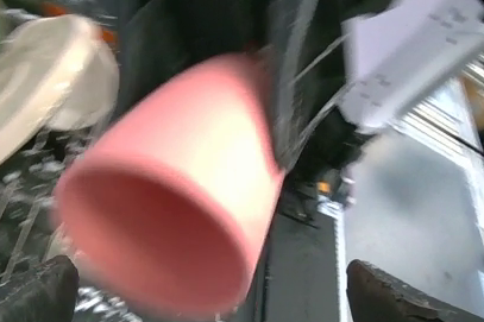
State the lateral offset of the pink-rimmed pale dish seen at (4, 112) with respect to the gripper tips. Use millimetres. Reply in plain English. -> Lining my fingers up with the pink-rimmed pale dish takes a sideways move of 160 mm left.
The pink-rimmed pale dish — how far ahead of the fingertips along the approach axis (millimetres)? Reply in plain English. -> The forward distance from the fingertips along the gripper's axis to the pink-rimmed pale dish is 196 mm.
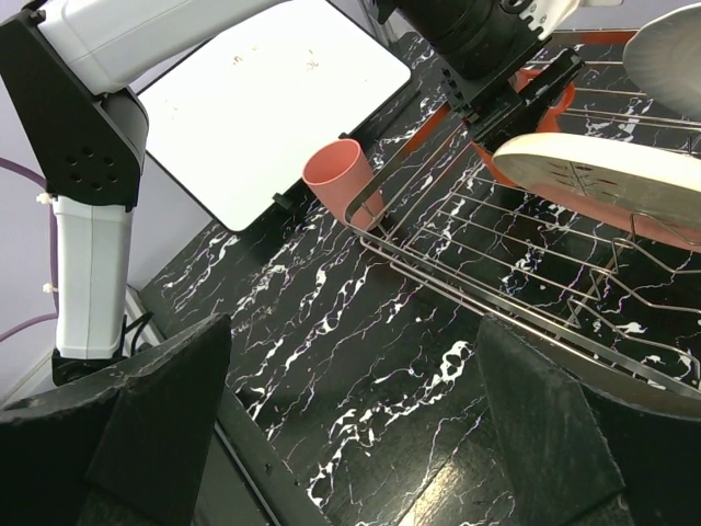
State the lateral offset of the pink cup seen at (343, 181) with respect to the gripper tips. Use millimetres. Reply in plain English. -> Lining my fingers up with the pink cup seen at (343, 181) takes a sideways move of 10 mm left.
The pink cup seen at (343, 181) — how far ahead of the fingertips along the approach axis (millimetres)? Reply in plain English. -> The forward distance from the fingertips along the gripper's axis to the pink cup seen at (343, 181) is 310 mm.
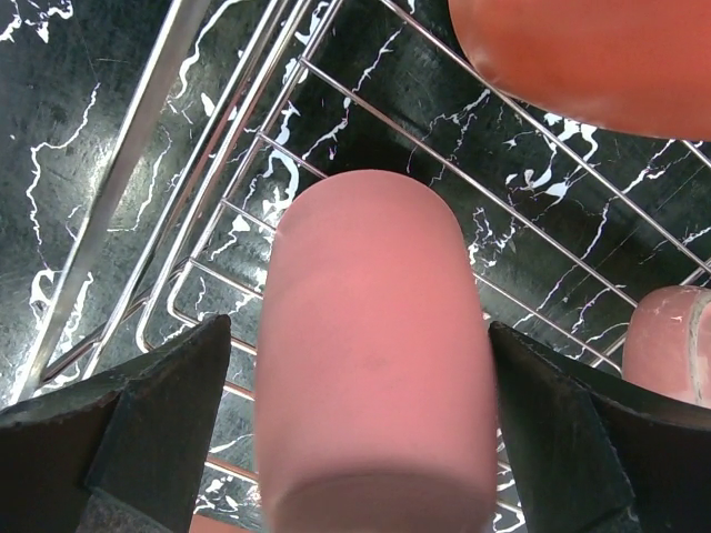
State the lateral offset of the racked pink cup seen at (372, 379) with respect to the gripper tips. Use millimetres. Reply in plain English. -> Lining my fingers up with the racked pink cup seen at (372, 379) takes a sideways move of 4 mm right.
